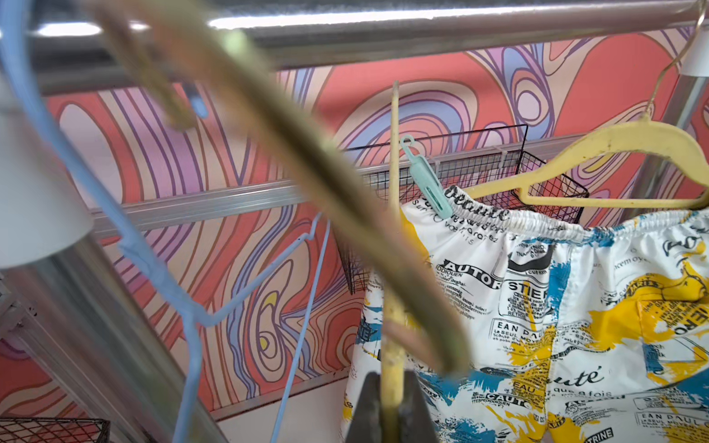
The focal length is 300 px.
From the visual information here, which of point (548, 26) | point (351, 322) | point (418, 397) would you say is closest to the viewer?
point (418, 397)

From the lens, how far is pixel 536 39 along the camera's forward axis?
0.395ft

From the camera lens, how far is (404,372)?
0.08 metres

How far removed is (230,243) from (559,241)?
47.8 cm

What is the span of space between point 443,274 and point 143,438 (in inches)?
27.93

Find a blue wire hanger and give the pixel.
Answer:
(185, 305)

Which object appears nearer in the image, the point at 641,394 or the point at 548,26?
the point at 548,26

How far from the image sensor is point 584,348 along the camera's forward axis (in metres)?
0.32

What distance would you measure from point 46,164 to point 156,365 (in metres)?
0.07

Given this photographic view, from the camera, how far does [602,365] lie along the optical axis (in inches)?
12.89

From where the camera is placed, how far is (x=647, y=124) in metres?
0.20

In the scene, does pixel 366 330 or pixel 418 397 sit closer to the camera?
pixel 418 397

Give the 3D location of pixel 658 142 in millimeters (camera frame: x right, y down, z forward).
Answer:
(232, -57, 208)

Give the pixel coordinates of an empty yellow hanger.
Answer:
[394,151]

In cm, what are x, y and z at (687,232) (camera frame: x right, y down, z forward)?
(28.6, 0.9, 23.2)

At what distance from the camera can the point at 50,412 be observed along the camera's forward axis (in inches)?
19.75

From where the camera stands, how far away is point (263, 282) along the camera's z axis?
58.6 centimetres

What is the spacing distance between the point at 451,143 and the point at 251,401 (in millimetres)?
662

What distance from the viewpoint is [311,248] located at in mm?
575
